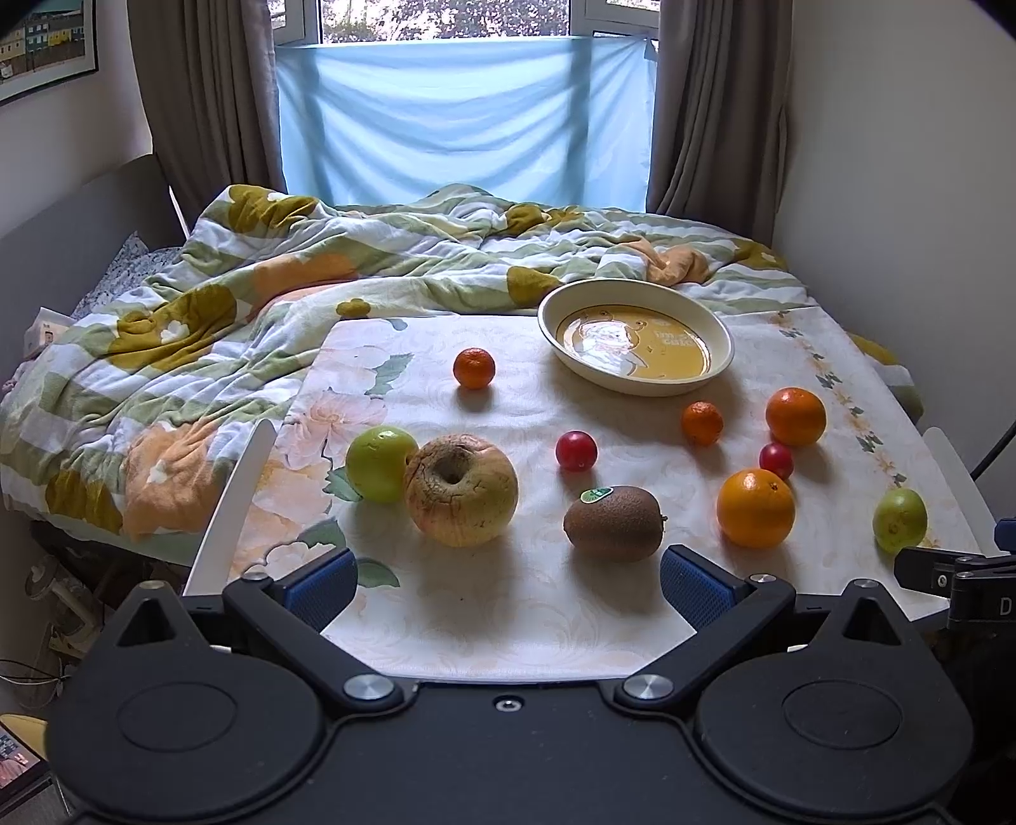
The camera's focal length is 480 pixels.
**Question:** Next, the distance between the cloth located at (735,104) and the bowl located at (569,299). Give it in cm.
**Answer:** 129.7 centimetres.

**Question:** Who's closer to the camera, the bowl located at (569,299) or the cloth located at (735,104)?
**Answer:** The bowl.

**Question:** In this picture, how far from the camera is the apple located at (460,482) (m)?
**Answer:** 0.278 metres.

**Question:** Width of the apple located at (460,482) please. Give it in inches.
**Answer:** 2.7 inches.

